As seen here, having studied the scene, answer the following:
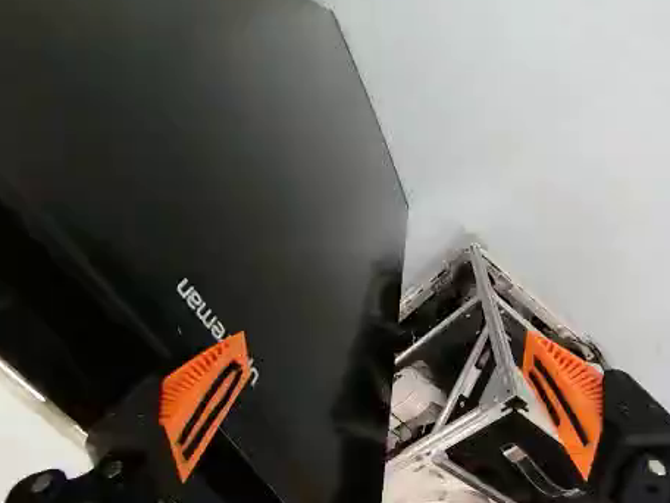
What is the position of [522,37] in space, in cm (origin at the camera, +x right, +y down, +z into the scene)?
(39.4, -45.2, 70.5)

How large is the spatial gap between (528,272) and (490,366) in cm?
50.2

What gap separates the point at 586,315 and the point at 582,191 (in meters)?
0.389

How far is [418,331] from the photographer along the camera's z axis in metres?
0.976

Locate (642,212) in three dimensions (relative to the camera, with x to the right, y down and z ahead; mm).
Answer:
(775, -100, 789)

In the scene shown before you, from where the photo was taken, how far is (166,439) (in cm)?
12.2

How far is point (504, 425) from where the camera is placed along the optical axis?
0.505 metres

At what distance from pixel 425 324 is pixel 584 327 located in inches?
19.36

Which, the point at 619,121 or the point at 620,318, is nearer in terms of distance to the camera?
the point at 619,121

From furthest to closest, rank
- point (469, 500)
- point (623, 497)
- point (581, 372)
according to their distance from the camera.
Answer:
point (469, 500) > point (581, 372) > point (623, 497)

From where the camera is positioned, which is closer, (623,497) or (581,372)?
(623,497)

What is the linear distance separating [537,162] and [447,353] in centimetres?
51.0

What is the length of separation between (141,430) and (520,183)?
913 mm

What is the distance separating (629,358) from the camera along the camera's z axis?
97.0cm

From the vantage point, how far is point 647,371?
3.211ft

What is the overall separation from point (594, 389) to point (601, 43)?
0.869m

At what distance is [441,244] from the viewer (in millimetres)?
952

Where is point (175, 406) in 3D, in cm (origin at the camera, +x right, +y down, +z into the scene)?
(-5.6, 5.5, 13.2)

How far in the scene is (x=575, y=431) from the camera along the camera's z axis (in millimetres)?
118

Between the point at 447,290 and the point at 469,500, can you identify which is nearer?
the point at 469,500

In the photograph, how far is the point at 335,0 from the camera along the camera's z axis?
0.766 metres

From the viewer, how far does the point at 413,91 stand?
80.3 centimetres

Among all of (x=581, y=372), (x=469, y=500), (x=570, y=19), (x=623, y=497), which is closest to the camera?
(x=623, y=497)
